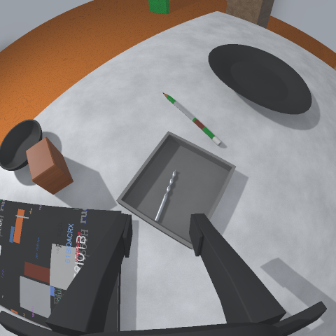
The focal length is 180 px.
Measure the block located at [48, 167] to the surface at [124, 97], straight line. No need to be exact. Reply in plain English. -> Looks like 0.16 metres.
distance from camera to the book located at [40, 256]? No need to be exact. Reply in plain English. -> The depth is 0.15 metres.
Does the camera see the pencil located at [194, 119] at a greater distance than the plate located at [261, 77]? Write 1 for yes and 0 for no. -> 0
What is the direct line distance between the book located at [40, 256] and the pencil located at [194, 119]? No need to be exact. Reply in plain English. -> I get 0.26 metres.
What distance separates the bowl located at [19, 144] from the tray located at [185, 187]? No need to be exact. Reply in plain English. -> About 0.27 metres, straight-line.
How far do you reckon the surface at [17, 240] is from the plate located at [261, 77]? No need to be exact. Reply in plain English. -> Just about 0.47 metres.
